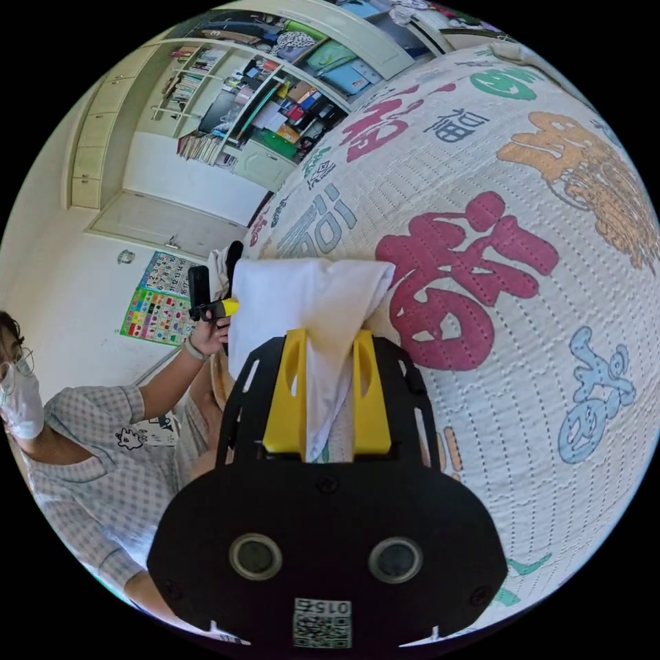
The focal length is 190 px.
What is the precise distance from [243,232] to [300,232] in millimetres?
2630

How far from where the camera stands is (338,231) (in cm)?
18.5

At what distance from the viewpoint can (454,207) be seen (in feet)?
0.322

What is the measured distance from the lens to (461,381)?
0.279 ft

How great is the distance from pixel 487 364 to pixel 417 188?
140 mm

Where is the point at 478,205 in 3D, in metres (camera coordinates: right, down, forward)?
(0.096, -0.082, 0.085)

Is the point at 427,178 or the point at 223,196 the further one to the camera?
the point at 223,196

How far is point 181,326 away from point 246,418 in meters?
1.707

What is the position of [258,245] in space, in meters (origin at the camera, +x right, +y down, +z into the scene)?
(-0.166, -0.203, 0.407)

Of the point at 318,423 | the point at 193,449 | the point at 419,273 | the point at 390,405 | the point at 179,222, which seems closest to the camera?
the point at 390,405

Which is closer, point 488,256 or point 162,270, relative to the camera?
point 488,256

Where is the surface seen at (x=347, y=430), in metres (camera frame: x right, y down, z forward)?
(0.014, 0.072, 0.134)

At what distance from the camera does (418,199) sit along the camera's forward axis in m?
0.120

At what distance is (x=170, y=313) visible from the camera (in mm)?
1267

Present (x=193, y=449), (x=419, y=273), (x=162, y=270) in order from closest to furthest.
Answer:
(x=419, y=273)
(x=193, y=449)
(x=162, y=270)

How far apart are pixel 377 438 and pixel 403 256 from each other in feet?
0.383

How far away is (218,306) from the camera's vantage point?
28.0cm

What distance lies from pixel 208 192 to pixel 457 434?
2.800m

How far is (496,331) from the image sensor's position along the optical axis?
76mm

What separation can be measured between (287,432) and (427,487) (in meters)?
0.049

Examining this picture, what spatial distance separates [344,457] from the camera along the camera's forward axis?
0.130 m

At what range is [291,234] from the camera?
0.870 feet
